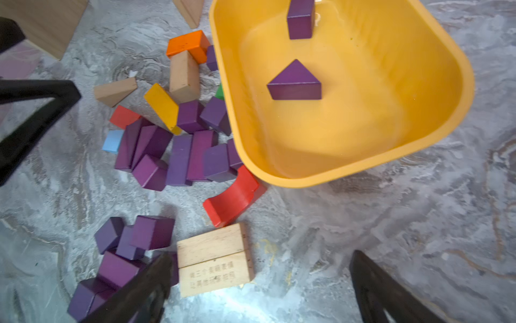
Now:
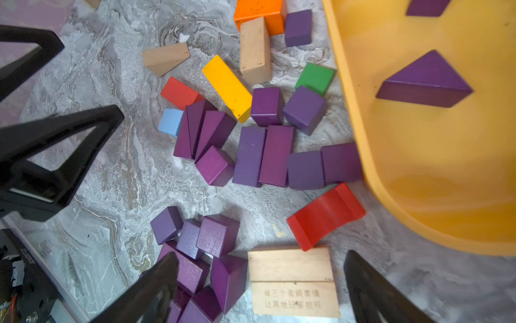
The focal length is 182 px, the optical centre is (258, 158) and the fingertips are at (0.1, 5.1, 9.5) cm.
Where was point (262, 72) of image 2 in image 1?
[188, 91]
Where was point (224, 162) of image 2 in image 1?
[155, 166]
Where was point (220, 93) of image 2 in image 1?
[158, 113]
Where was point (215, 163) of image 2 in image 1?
[148, 168]
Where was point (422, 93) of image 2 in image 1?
[295, 90]
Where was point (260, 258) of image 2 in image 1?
[186, 245]
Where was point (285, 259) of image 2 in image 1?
[206, 240]
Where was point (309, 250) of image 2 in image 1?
[224, 227]
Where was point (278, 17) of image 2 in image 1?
[199, 49]
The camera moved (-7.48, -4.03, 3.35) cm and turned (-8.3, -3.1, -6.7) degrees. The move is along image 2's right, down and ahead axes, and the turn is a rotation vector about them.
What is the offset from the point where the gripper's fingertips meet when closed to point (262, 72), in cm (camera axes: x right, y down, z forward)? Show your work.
In image 1: (188, 91)
Lens distortion: small
With the camera's turn undone = (188, 91) rotated by (8.3, 3.1, 6.7) degrees = (205, 53)
Shift in x = 205 - 262 = -57 px
Pixels from centre = 205 - 258 = -53 px
Depth = (focal length · move right - pixels from centre · move ahead) / shift = (182 · (-7.48) - (-53) · 3.35) / (-57) = (-1361.36 - (-177.55)) / (-57) = -1183.81 / (-57) = 20.8 cm
Right of the camera ≈ 0.6 cm
Down from the camera ≈ -9.1 cm
Offset = (right, down, depth) - fingertips = (0.6, -9.1, 20.8) - (0.1, 5.1, 9.5) = (0.5, -14.2, 11.3) cm
Would closing now pinch that exact spot? no
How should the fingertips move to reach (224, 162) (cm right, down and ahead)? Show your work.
In image 1: (155, 166)
Lens distortion: small
With the camera's turn undone = (155, 166) rotated by (8.3, 3.1, 6.7) degrees = (168, 128)
Shift in x = 168 - 224 = -56 px
Pixels from centre = 168 - 258 = -90 px
Depth = (focal length · move right - pixels from centre · move ahead) / shift = (182 · (-7.48) - (-90) · 3.35) / (-56) = (-1361.36 - (-301.5)) / (-56) = -1059.86 / (-56) = 18.9 cm
Right of the camera = (x - centre x) · depth / focal length = (224 - 258) · 18.9 / 182 = -3.5 cm
Down from the camera = (y - centre y) · depth / focal length = (162 - 158) · 18.9 / 182 = 0.4 cm
Offset = (right, down, depth) - fingertips = (-3.5, 0.4, 18.9) - (0.1, 5.1, 9.5) = (-3.6, -4.7, 9.4) cm
Would closing now pinch that exact spot? no
